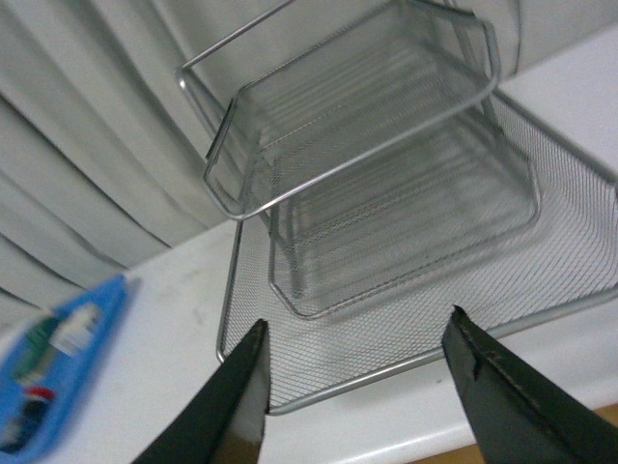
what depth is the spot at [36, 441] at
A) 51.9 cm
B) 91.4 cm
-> A)
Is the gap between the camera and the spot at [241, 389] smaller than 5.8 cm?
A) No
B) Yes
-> A)
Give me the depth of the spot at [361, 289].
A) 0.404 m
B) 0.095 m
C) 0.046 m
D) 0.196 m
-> A)
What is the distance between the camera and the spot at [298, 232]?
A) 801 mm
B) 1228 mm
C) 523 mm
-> C)
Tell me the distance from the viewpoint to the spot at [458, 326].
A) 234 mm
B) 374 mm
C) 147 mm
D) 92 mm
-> D)
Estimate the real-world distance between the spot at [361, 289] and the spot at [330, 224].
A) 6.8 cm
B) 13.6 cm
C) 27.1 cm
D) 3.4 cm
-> B)
